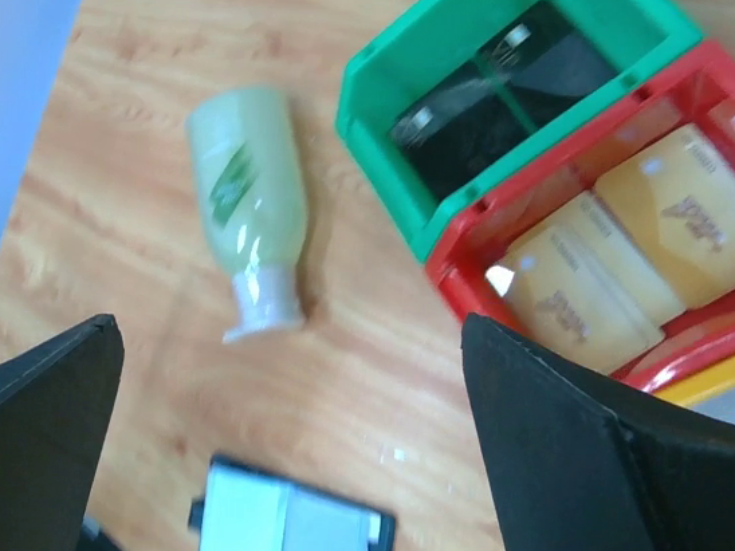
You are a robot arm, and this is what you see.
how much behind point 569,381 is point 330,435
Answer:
Something like 32.4 centimeters.
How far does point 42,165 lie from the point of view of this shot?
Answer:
Roughly 59.6 centimeters.
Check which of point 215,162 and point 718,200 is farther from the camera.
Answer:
It's point 215,162.
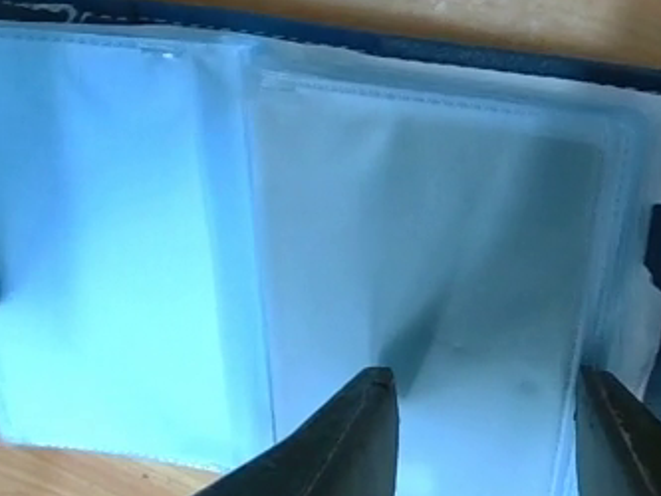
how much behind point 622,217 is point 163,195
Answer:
Something like 3.0 centimeters.
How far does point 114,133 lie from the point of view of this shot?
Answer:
Roughly 15.3 centimeters.
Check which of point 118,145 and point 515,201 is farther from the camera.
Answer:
It's point 118,145.
